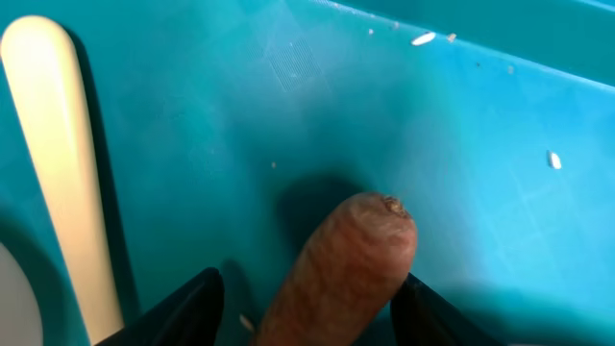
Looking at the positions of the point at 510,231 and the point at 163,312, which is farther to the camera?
the point at 510,231

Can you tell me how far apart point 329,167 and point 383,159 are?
1.7 centimetres

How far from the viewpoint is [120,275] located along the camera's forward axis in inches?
4.36

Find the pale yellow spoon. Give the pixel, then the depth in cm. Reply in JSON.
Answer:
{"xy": [58, 144], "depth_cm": 9.3}

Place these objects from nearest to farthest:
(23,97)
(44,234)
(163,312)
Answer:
(163,312) < (23,97) < (44,234)

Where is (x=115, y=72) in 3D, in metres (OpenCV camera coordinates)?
(-0.062, -0.033, 0.099)

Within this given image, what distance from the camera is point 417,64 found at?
0.092m

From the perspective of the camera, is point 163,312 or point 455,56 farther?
point 455,56

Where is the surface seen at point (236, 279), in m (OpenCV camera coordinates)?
(-0.025, 0.036, 0.108)

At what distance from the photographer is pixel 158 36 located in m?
0.096

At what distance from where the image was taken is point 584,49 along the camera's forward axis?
0.084 m

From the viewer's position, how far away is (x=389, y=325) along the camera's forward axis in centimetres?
10.5

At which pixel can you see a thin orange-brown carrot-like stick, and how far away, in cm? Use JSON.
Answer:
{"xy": [351, 259], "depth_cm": 7.4}

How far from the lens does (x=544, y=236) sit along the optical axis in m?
0.098

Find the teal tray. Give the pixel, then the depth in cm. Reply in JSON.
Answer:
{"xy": [422, 38], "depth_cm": 9.0}

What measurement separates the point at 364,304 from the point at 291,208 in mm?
39

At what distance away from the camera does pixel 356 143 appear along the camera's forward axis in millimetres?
97

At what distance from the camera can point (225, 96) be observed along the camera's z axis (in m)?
0.098

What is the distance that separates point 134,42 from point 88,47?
0.59 inches

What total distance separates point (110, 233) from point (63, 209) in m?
0.016
